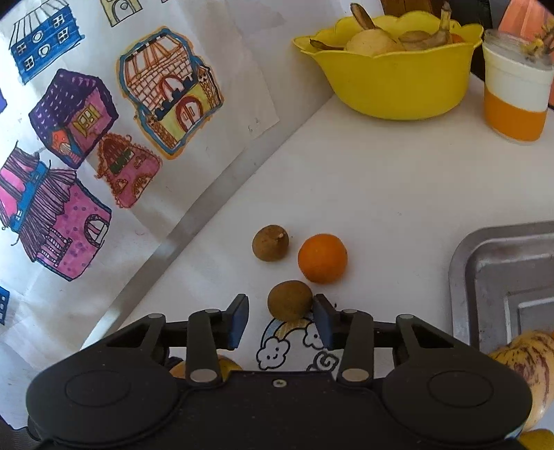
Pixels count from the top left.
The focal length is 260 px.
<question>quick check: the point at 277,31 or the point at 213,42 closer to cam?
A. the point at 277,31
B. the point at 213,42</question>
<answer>B. the point at 213,42</answer>
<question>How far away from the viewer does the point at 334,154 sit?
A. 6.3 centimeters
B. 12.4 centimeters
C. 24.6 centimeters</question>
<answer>C. 24.6 centimeters</answer>
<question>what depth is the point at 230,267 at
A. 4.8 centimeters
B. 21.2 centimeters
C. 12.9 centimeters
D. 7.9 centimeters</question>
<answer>B. 21.2 centimeters</answer>
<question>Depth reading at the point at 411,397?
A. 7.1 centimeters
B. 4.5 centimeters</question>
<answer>B. 4.5 centimeters</answer>
